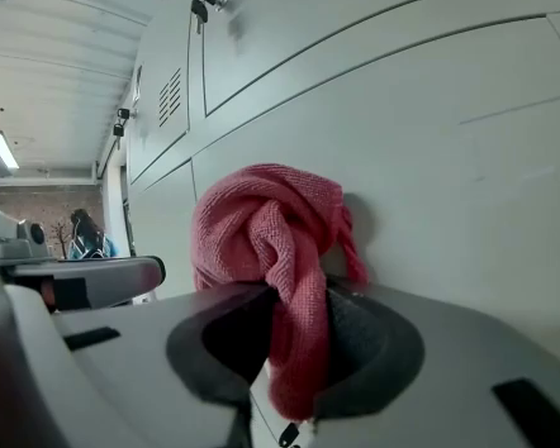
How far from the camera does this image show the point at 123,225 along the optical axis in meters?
2.614

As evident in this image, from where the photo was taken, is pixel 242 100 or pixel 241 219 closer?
pixel 241 219

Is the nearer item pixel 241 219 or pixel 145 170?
pixel 241 219

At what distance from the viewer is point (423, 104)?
2.48 inches

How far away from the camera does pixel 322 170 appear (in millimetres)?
101

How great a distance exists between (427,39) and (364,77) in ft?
0.134

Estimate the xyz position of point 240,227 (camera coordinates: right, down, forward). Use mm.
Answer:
(-21, 2, 100)

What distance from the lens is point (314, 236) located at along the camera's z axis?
0.343ft

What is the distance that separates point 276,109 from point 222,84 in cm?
7.5

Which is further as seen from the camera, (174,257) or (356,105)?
(174,257)

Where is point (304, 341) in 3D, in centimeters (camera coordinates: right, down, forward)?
(1.1, 5.8, 9.0)

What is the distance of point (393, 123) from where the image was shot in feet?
0.242

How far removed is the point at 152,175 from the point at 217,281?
235mm

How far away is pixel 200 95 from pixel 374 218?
192 mm

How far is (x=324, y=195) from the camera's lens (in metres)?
0.101

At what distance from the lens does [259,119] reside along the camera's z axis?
12.1 centimetres

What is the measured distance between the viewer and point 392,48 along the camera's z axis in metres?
0.062

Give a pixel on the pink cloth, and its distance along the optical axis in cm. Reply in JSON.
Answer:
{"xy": [264, 222], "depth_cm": 9.6}
